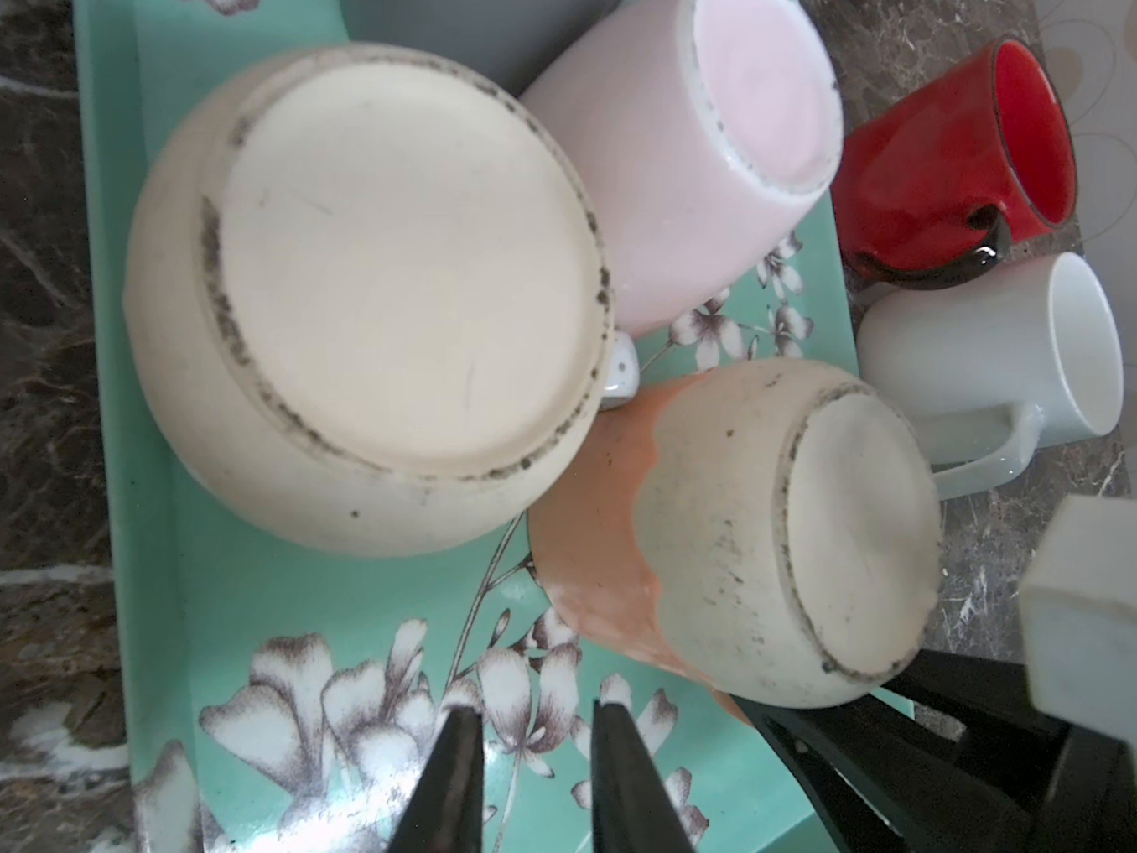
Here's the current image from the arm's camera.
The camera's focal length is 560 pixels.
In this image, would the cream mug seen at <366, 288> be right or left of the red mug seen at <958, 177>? left
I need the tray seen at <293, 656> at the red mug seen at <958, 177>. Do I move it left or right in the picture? right
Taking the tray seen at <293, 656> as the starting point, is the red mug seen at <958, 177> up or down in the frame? up
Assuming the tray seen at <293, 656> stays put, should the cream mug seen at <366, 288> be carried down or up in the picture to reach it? down
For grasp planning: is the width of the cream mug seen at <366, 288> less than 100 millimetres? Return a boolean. true
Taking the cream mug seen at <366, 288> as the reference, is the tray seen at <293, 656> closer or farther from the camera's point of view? farther
